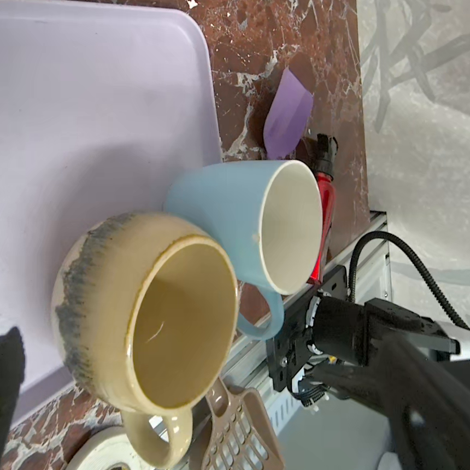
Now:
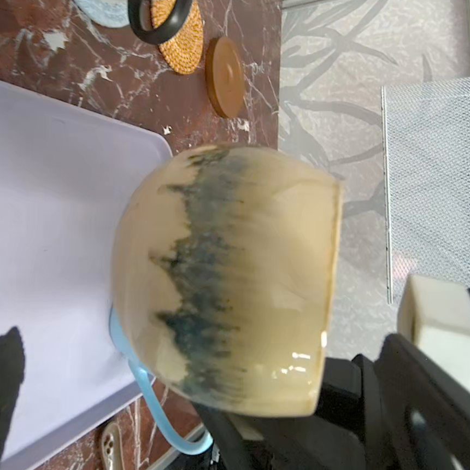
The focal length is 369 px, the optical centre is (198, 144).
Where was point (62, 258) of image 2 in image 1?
[88, 171]
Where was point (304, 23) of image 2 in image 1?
out of view
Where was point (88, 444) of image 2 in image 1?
hidden
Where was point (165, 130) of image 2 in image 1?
[190, 3]
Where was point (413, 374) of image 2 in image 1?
on the gripper
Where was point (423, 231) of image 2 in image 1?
out of view
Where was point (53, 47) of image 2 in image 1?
out of view
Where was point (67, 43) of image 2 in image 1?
out of view
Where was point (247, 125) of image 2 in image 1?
out of view
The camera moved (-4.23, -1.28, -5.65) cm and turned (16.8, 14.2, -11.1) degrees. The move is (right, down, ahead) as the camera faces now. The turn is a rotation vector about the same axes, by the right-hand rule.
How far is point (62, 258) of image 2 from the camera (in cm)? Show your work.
Same point in image 1: (88, 171)
Lens distortion: small, but non-square pixels can throw off triangulation
Depth ≈ 27.0 cm
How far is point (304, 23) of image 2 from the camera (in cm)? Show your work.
Same point in image 1: out of view, so can't triangulate
Depth ≈ 87.0 cm
